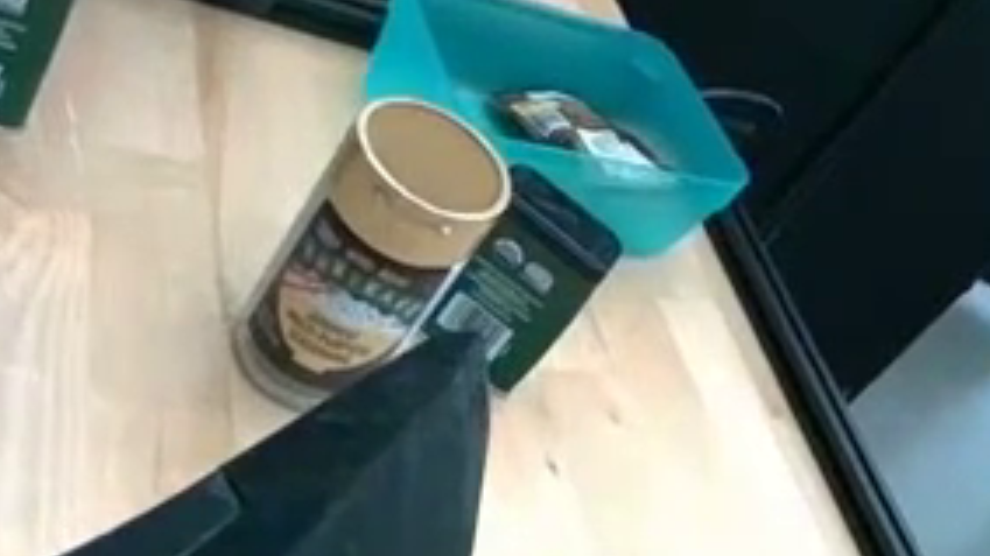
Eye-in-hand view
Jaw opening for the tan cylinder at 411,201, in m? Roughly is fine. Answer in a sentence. To fit around the tan cylinder at 411,201, the fingers should spread 0.05 metres.
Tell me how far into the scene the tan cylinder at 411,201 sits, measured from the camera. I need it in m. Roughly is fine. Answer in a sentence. Along the camera's viewing axis, the tan cylinder at 411,201 is 0.36 metres out.
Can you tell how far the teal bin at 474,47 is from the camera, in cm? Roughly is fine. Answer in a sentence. Along the camera's viewing axis, the teal bin at 474,47 is 62 centimetres out.
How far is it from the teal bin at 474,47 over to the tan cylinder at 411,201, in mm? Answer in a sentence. The teal bin at 474,47 and the tan cylinder at 411,201 sit about 273 millimetres from each other.
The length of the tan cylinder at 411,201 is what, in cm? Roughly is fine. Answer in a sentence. From one end to the other, the tan cylinder at 411,201 is roughly 12 centimetres.
